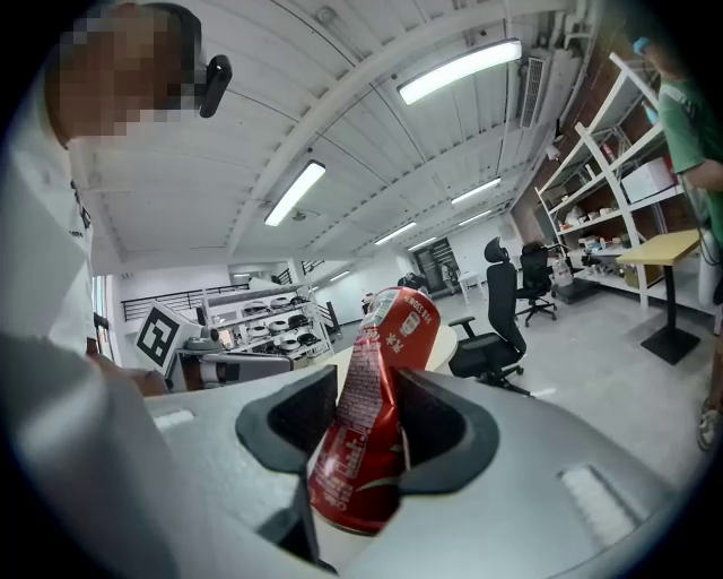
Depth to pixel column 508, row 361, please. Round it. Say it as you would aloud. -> Eighty-two centimetres
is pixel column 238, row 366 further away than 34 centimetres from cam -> No
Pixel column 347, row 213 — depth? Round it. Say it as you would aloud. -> Three hundred seventeen centimetres
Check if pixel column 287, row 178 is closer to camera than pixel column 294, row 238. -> Yes
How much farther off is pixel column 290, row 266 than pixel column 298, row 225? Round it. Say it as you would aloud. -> Sixty-seven centimetres
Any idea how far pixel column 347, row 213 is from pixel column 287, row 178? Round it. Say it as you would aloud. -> One hundred fifty centimetres
